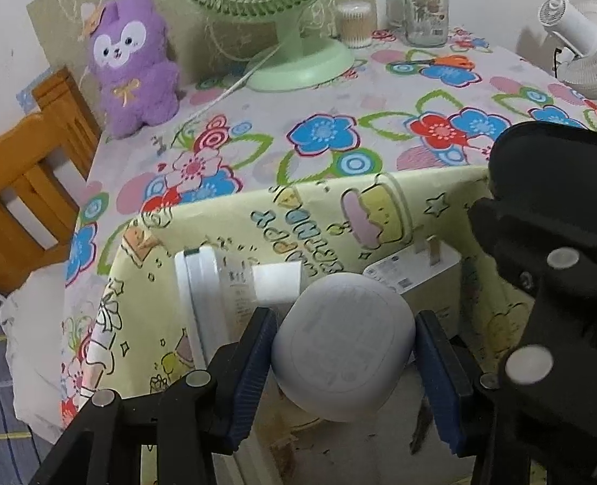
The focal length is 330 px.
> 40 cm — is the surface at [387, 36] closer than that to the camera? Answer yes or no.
no
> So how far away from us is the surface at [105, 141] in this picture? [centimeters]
Somewhere near 47 cm.
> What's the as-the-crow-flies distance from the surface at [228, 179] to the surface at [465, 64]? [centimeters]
The distance is about 39 cm.
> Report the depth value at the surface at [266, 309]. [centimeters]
I'd say 12 cm.
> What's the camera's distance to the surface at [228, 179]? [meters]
Around 0.33 m.
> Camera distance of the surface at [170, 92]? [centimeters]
Roughly 44 cm from the viewpoint.
